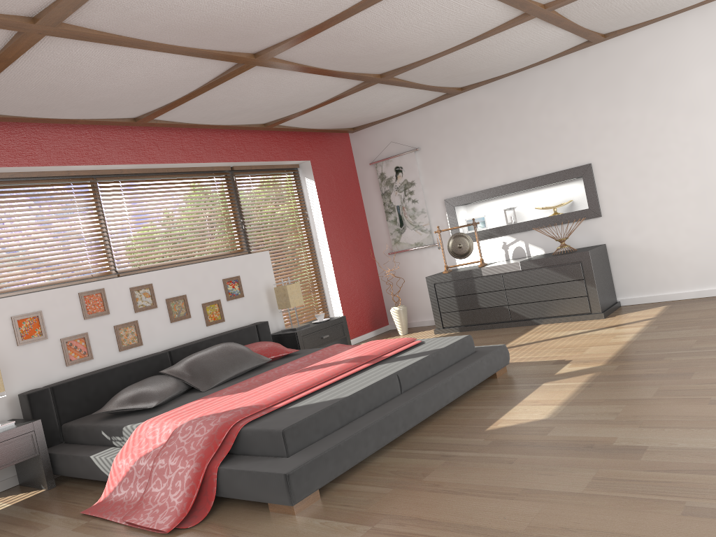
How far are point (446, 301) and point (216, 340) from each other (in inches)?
94.8

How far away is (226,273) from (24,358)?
186cm

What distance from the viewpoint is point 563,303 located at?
5.60 meters

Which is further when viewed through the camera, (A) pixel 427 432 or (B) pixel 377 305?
(B) pixel 377 305

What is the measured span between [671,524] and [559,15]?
3.64 meters

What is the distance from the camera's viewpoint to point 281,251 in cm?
652

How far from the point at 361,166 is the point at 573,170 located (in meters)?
2.53

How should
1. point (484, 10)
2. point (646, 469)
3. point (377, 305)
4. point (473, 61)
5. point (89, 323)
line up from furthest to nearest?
point (377, 305)
point (473, 61)
point (89, 323)
point (484, 10)
point (646, 469)

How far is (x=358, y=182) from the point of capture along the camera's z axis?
7.46m

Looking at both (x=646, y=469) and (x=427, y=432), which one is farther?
(x=427, y=432)

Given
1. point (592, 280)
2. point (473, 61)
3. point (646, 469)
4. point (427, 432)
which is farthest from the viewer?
point (592, 280)

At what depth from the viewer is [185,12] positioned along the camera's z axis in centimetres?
301

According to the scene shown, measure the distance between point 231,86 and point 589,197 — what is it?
11.4 ft

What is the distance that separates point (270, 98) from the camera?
485 centimetres

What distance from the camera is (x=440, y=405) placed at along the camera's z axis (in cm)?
350

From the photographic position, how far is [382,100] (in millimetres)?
5753

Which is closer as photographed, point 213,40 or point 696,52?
point 213,40

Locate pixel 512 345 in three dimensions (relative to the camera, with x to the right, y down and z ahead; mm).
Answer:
(1266, 632, 5068)

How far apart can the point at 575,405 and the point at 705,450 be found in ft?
2.87

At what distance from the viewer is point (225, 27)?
3296 millimetres

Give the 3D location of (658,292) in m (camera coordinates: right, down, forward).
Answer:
(2.73, 0.22, 5.63)

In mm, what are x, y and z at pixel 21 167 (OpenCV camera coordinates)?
(-2404, -722, 4428)

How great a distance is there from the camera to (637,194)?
5612 millimetres
